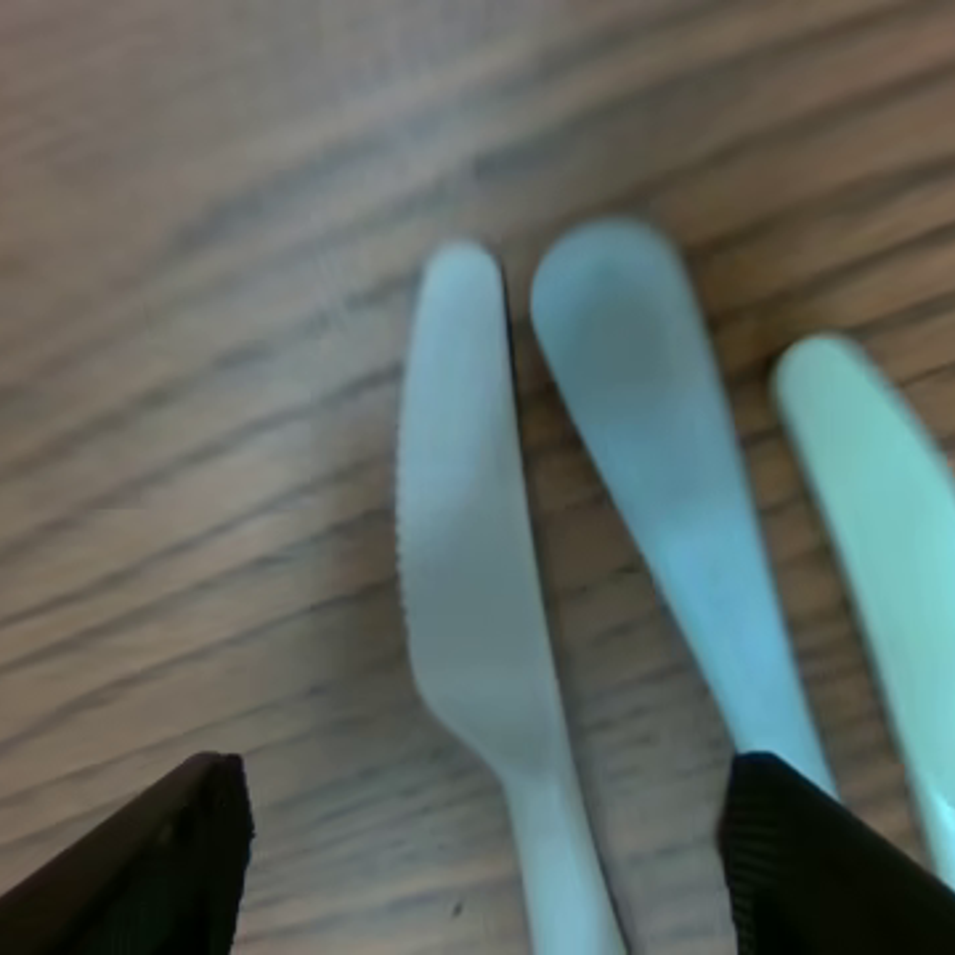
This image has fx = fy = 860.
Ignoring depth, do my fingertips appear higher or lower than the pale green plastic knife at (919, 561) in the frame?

lower

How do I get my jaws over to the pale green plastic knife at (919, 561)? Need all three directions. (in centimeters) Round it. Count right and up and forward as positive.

[7, 0, 4]

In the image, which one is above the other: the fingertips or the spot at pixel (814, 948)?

the fingertips

